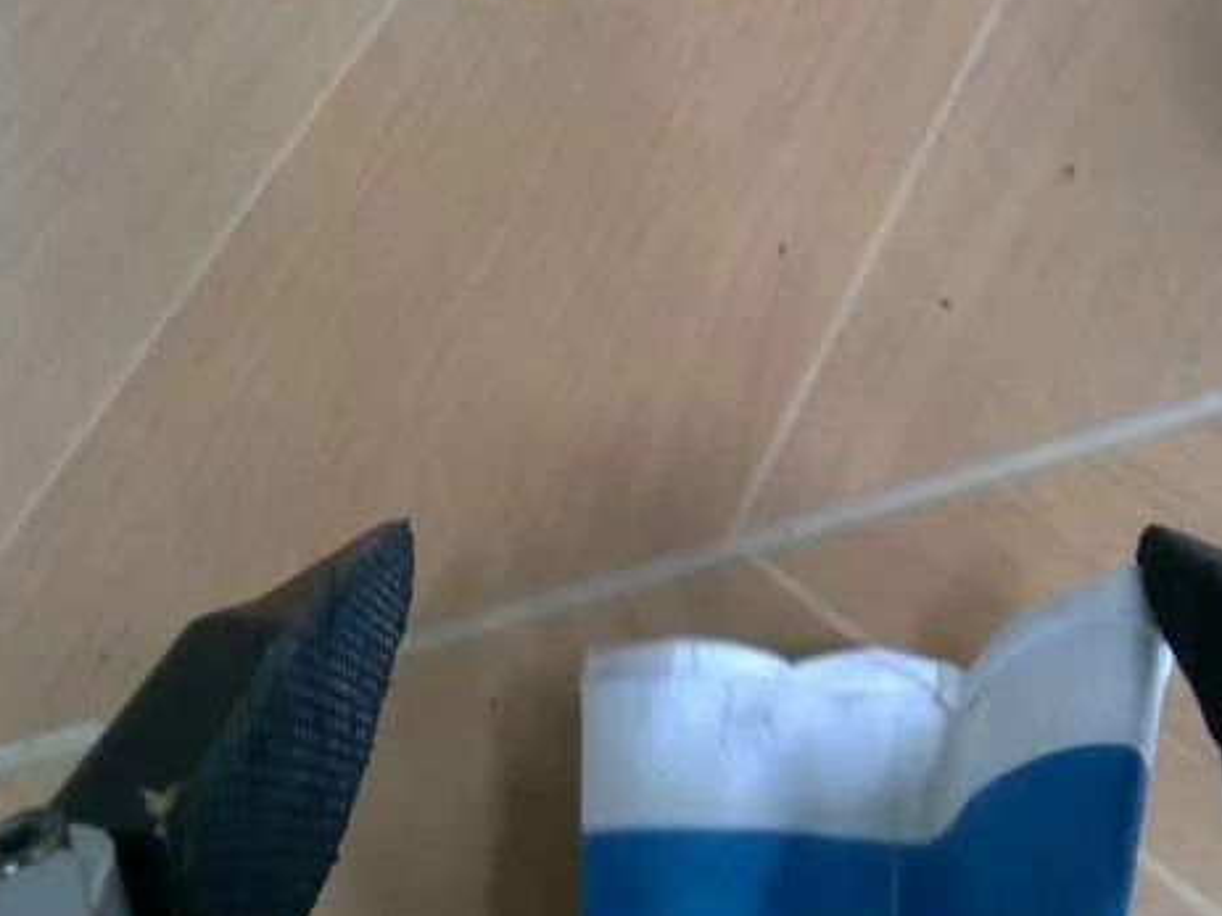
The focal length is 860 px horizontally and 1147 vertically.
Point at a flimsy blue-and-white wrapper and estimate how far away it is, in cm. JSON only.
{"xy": [861, 856], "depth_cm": 14.7}
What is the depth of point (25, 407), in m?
0.205
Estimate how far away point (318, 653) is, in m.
0.092
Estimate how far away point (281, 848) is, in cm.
8.4
